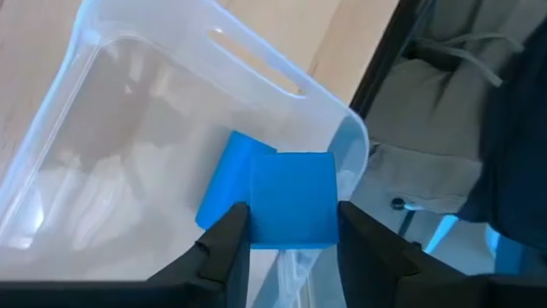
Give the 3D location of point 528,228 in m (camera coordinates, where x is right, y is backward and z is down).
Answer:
(0.388, -0.494, 0.113)

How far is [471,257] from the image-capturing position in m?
2.063

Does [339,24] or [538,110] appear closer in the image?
[339,24]

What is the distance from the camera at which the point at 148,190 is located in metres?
0.205

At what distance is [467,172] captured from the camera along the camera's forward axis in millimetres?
518

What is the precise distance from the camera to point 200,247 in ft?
0.235

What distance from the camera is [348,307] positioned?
89mm

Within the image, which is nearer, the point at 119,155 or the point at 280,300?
the point at 119,155

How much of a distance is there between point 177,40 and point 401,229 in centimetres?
201.9

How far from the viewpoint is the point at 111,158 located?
7.45 inches

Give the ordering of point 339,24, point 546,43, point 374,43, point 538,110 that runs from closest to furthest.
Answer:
point 339,24
point 374,43
point 538,110
point 546,43

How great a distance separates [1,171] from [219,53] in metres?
0.139

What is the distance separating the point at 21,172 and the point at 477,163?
570 millimetres

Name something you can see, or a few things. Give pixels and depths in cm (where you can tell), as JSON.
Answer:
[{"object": "blue block", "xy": [289, 196], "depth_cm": 10.6}, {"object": "clear bin", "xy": [132, 101]}]

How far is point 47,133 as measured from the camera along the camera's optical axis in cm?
17.0

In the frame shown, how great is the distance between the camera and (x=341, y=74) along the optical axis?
0.265m

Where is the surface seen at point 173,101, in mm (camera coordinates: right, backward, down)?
(-63, -200, -33)

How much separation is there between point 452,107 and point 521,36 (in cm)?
15.7
